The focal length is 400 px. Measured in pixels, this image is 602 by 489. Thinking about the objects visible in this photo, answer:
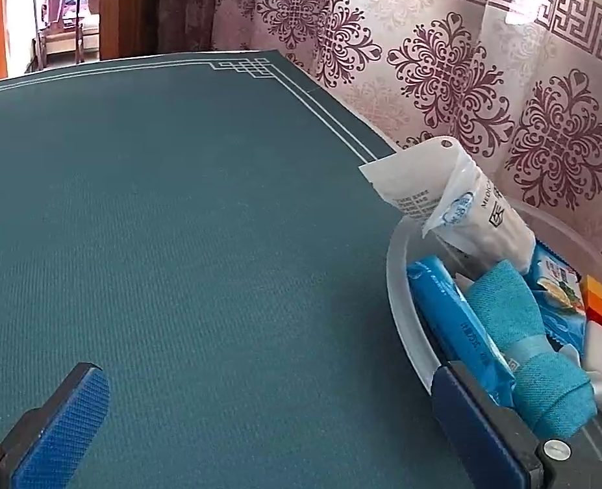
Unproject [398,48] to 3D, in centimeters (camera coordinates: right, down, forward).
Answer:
(11.7, -23.0, 42.2)

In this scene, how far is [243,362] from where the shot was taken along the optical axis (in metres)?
0.184

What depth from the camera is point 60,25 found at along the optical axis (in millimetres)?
2332

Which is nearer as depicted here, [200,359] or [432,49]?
[200,359]

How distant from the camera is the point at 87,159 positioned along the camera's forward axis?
0.915ft

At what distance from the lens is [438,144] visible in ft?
0.594

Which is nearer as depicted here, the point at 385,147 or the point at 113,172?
the point at 113,172

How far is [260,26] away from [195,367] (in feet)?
2.132

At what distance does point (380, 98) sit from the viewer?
0.465 metres

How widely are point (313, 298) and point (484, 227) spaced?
0.102 meters

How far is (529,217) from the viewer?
279mm

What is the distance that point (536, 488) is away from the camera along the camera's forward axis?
5.8 cm

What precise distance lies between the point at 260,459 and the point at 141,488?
51 mm

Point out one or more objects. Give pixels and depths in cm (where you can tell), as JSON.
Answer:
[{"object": "patterned curtain", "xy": [562, 99], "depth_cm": 29.6}, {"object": "white medical pouch", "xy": [465, 203], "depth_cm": 19.0}, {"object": "orange-yellow block", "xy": [599, 300], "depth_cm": 22.1}, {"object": "blue cracker pack", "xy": [458, 333], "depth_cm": 16.2}, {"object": "clear plastic bowl", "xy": [400, 288]}]

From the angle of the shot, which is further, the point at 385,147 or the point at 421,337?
the point at 385,147

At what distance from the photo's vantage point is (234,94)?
1.324 ft

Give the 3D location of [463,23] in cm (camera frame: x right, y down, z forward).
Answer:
(19.0, -25.2, 38.3)

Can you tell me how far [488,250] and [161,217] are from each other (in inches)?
7.89
